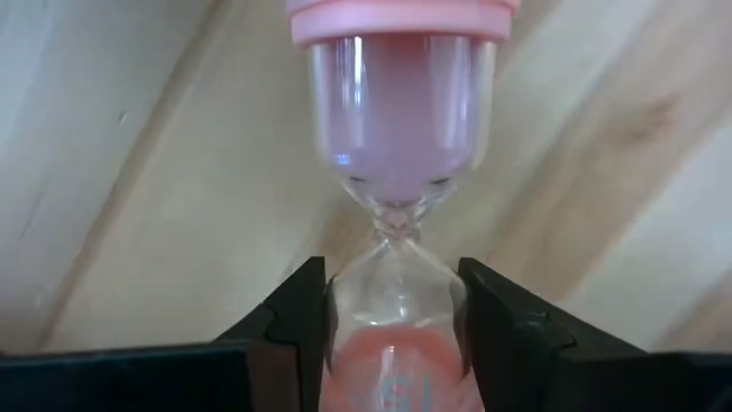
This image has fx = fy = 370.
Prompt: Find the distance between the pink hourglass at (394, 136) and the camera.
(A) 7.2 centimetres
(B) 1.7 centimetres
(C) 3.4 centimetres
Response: A

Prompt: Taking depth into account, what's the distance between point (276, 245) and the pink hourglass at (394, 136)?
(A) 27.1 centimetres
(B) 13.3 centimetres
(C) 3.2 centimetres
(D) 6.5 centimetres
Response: D

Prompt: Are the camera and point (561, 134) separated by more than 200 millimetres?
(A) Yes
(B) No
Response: B

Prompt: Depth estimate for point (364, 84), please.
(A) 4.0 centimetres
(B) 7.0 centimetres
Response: B

